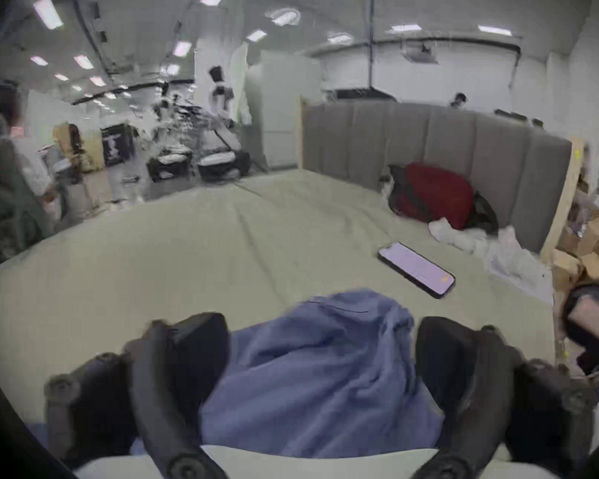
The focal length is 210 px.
Query: distance from pixel 322,378 to pixel 200,309? [cm] Return JSON.
Result: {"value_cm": 20.5}
Query: Tell which is farther away: pixel 167,106 or pixel 371,108. Return JSON.
Result: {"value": "pixel 167,106"}
Query: When you look at this picture and think about how far things are from the camera, which would you say is nearer, pixel 322,378 or pixel 371,128? Return JSON.
Result: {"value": "pixel 322,378"}
Query: Please report the distance between the lens and pixel 186,164. [cm] Return JSON.
Result: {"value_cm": 295.3}
Query: What's the distance from my viewpoint to pixel 200,309? [cm] Return JSON.
Result: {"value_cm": 29.5}
Query: What is the direct line distance between pixel 167,106 and pixel 371,108? [cm] Return JSON.
Result: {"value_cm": 318.3}
Query: What's the distance from my viewpoint to pixel 318,195? [cm] Return JSON.
Result: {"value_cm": 72.3}
Query: how far is pixel 318,195 from pixel 371,128 in real life
[cm] Return JSON.
Result: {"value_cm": 32.9}
